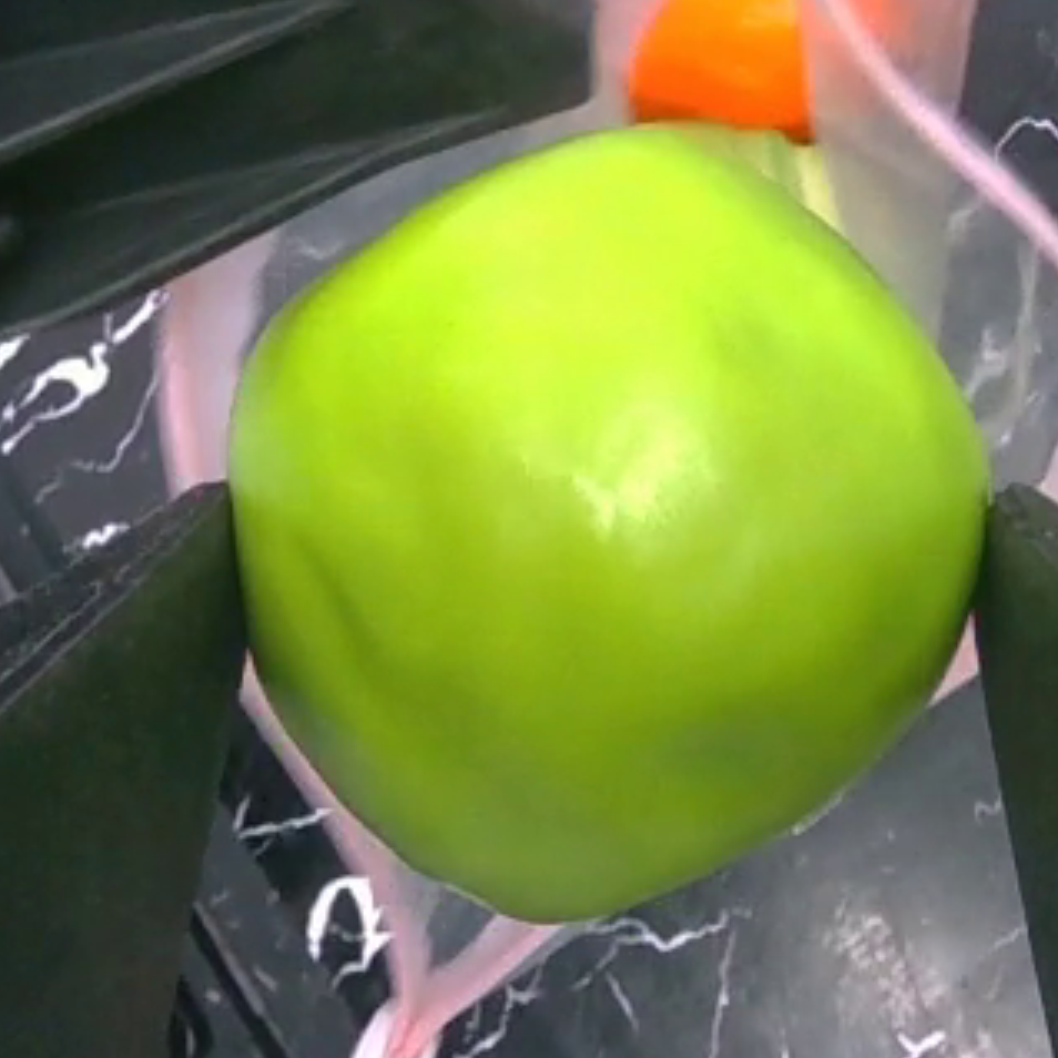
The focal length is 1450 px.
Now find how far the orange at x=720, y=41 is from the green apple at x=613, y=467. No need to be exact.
23 centimeters
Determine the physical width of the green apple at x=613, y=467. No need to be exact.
7 centimeters
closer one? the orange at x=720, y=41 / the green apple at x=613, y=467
the green apple
